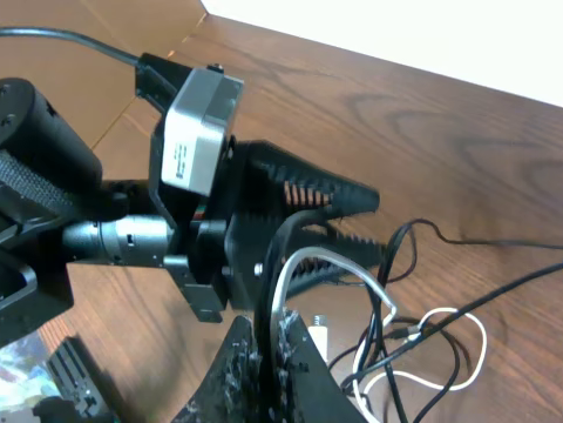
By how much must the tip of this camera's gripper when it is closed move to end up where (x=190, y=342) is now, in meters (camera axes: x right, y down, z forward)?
(-0.138, 0.172, 0.499)

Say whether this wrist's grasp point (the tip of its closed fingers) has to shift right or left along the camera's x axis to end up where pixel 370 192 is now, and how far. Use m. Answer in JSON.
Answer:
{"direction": "right", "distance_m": 0.056}

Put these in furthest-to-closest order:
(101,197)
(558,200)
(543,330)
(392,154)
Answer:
1. (392,154)
2. (558,200)
3. (543,330)
4. (101,197)

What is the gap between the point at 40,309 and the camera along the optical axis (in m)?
0.219

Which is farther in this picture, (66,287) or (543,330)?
(543,330)

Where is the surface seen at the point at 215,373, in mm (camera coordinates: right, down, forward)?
(-12, 30, 69)

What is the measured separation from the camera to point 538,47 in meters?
0.482

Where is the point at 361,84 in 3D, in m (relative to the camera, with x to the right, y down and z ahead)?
(0.140, -0.224, 0.678)

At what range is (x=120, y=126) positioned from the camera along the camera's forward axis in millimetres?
902

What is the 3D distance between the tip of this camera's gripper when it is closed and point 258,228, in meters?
0.099

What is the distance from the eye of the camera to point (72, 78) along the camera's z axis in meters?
0.811

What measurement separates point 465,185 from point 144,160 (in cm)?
62.3

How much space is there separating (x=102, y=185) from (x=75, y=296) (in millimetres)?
609

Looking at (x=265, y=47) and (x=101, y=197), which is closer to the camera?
(x=101, y=197)

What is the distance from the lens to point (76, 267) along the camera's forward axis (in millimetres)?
757

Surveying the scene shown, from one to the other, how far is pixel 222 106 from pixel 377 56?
61.6cm

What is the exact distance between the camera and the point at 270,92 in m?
0.756

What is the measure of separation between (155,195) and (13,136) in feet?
0.222

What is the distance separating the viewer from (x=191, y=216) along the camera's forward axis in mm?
193

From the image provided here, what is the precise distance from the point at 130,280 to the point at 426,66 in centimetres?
63.4

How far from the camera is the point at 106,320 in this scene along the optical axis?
675 millimetres

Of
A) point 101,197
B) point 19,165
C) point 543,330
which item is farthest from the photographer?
point 543,330

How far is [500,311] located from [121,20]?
0.899 meters

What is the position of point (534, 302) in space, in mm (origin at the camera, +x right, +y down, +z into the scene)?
(291, 105, 455)

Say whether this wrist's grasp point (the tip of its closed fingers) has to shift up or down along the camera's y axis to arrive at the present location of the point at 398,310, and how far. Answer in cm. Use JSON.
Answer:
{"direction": "down", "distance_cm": 9.4}

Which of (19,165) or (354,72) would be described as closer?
(19,165)

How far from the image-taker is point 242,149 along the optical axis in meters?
0.221
